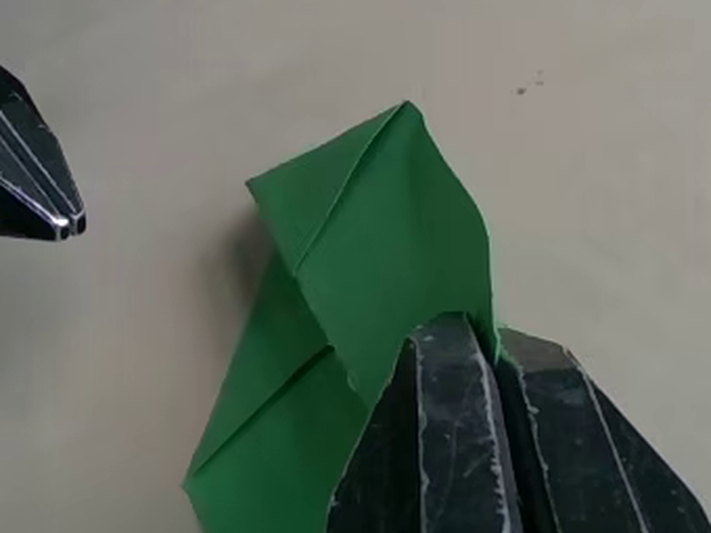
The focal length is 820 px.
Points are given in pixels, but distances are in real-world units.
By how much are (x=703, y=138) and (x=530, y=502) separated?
0.135m

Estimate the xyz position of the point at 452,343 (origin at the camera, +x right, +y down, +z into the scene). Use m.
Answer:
(0.010, 0.008, 0.082)

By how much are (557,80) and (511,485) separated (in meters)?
0.158

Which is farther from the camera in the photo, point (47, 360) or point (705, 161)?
point (47, 360)

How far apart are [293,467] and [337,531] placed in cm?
10.0

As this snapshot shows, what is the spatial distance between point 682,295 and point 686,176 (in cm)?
3.0

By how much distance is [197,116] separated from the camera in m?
0.255

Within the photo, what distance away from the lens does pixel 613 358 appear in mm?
154

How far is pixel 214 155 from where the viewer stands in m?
0.240

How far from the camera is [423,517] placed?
61mm

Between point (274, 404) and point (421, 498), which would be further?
point (274, 404)

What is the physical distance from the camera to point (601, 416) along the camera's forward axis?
72 millimetres

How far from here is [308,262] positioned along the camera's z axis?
0.535 ft

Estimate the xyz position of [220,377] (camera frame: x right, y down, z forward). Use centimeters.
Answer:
(-3.0, 2.5, 19.1)

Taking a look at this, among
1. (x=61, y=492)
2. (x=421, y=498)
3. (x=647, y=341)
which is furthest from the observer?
(x=61, y=492)

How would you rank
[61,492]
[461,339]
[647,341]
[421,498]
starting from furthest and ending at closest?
[61,492] → [647,341] → [461,339] → [421,498]

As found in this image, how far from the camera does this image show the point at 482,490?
6.3cm

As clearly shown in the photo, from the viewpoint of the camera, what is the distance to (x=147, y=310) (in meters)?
0.215

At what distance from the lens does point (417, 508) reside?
0.062 m

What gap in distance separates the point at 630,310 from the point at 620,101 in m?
0.058

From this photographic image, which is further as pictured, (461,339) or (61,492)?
(61,492)

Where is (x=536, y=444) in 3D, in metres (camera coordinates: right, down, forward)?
(0.015, 0.015, 0.068)

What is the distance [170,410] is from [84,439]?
2.3 centimetres
